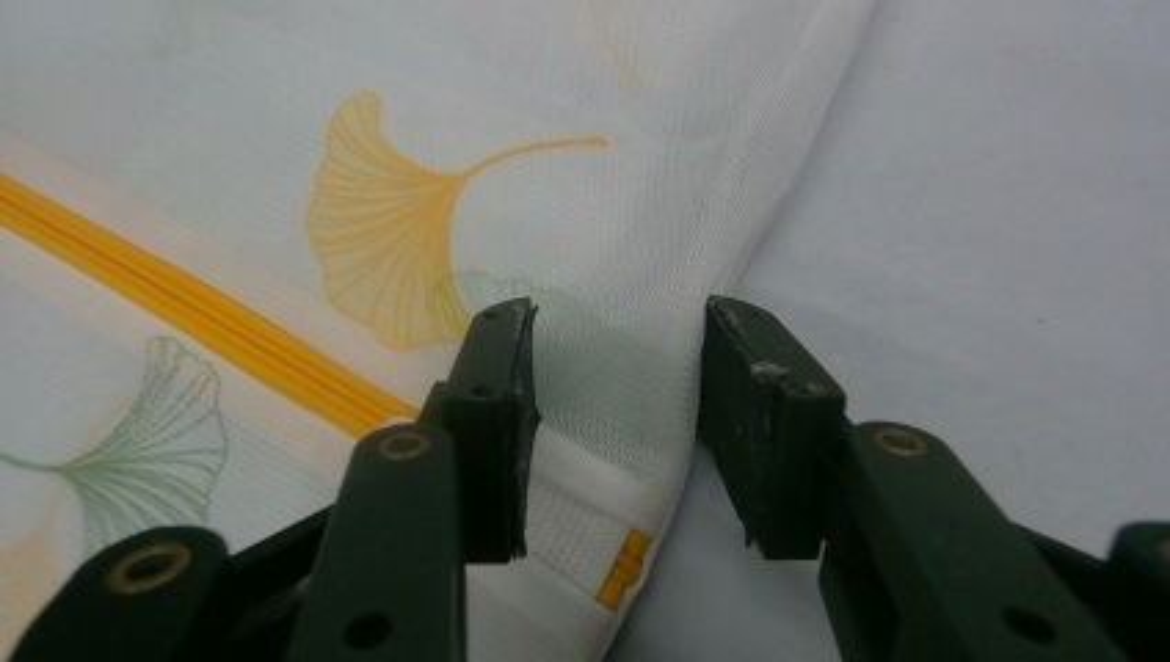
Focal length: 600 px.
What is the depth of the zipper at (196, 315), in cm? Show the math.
True size ~ 1.0 cm
Edges: (187, 331), (212, 289)
Size in the image = sqrt((212 - 187)**2 + (331 - 289)**2) = 49 px
Depth = focal length * true size / size in the image = 600 * 1.0 / 49 = 12.2 cm
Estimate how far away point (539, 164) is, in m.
0.128
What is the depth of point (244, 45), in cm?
14.7
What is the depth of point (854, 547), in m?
0.067
